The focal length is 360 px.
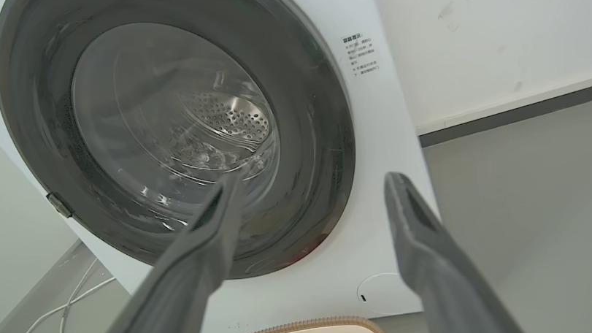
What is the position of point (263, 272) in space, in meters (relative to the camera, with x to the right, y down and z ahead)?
(-0.051, 0.163, 0.560)

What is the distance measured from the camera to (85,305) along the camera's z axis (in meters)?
1.163

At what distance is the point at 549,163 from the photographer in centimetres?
83.3

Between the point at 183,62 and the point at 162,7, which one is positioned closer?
the point at 162,7

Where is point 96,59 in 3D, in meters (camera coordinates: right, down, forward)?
(-0.265, -0.143, 0.481)

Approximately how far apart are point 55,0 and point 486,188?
891 millimetres

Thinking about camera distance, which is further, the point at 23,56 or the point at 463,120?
the point at 463,120

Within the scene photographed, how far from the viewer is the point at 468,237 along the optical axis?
0.754 meters

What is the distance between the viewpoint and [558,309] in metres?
0.565

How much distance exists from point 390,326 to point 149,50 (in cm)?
60.9

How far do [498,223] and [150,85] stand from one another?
2.378 ft

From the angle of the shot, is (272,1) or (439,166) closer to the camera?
(272,1)

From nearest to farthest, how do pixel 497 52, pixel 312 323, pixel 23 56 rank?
1. pixel 23 56
2. pixel 312 323
3. pixel 497 52

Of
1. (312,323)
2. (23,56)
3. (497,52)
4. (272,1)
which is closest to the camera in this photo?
(272,1)

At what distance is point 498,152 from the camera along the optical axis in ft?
3.084

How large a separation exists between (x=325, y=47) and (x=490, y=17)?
717 mm

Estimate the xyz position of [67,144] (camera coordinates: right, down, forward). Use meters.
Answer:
(-0.337, -0.033, 0.535)

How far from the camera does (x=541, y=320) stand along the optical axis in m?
0.564

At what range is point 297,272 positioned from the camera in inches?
24.37

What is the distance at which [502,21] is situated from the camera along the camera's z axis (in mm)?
883

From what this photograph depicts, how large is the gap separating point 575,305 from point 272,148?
1.804 feet

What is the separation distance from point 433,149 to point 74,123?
0.915 m

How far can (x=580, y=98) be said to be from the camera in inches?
37.24
